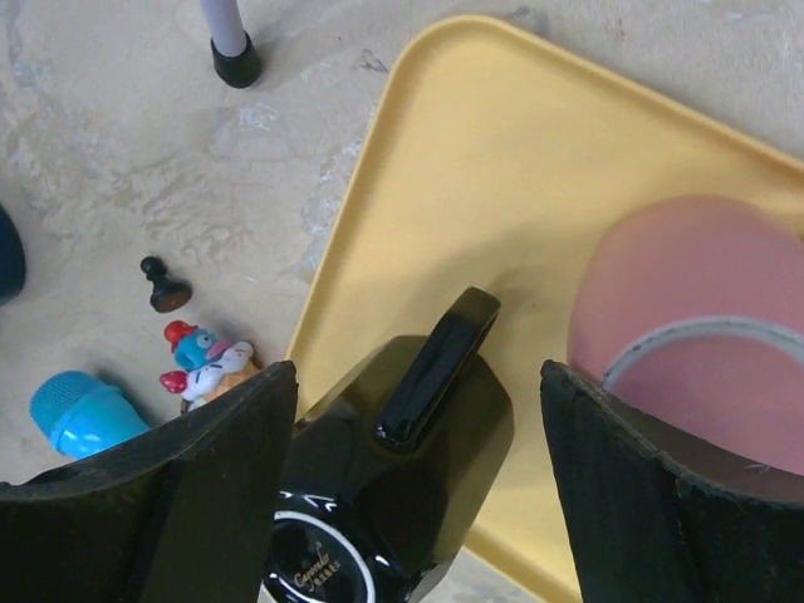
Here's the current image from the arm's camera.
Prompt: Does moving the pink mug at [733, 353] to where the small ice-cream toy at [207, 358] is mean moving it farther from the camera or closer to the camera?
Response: Farther.

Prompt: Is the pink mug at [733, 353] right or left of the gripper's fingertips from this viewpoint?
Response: Right.

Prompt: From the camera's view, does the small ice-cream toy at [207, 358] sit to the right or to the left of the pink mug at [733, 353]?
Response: Left.

